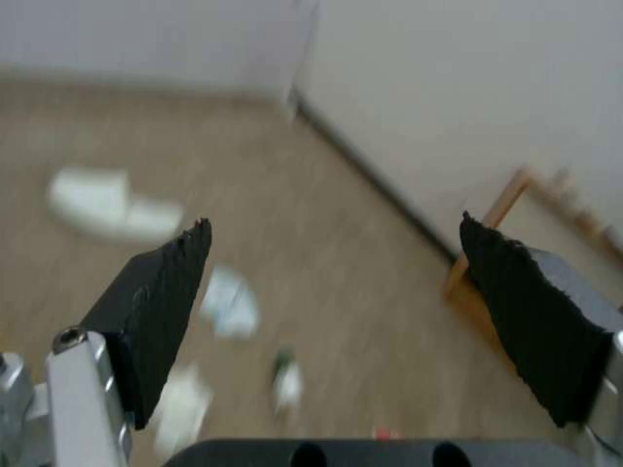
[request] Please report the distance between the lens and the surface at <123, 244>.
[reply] 26.1 inches.
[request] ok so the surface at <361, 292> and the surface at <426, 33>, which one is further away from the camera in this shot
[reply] The surface at <426, 33>.
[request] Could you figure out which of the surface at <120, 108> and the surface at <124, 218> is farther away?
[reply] The surface at <120, 108>.
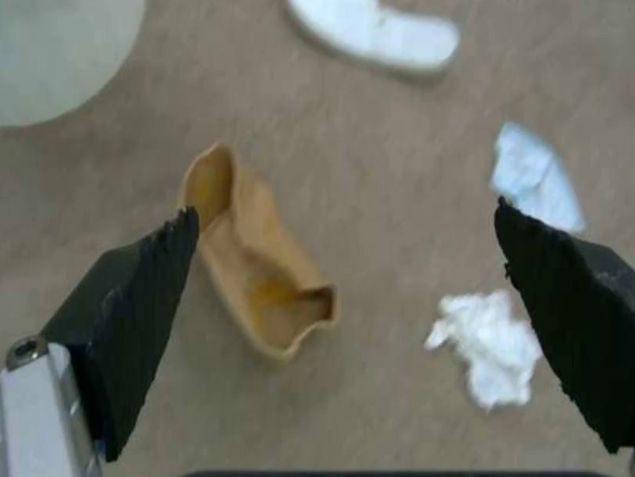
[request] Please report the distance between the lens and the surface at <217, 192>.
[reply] 14.6 inches.
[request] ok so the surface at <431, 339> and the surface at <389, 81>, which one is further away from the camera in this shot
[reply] The surface at <389, 81>.
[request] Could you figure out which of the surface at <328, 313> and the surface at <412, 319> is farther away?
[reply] The surface at <412, 319>.
